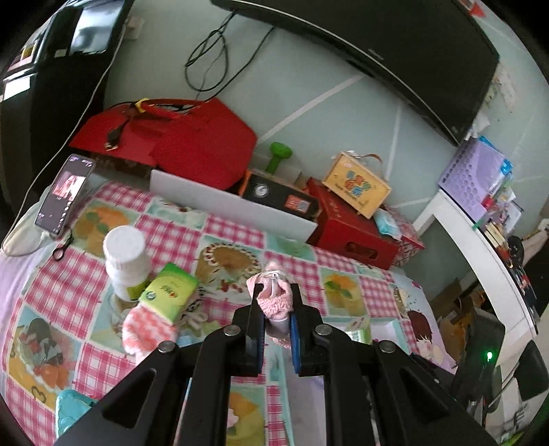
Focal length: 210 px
**Question:** To crop this photo so the white pill bottle seen at column 125, row 264 stays in but the pink knitted sock seen at column 274, row 298 is cut off, which side should I trim from, right or left?
**Answer:** Right

**Question:** If the camera image were flipped horizontally, on which side of the pink knitted sock seen at column 274, row 298 would the white pill bottle seen at column 125, row 264 appear, right or left?
**Answer:** Right

**Question:** Would turning the camera right swing it toward or away from the pink-and-white sock seen at column 148, row 329?
**Answer:** Away from

**Question:** To find the yellow carry box seen at column 357, row 185 in a copy of this photo flipped top-to-bottom, should you look on the right or left?
**Answer:** Right

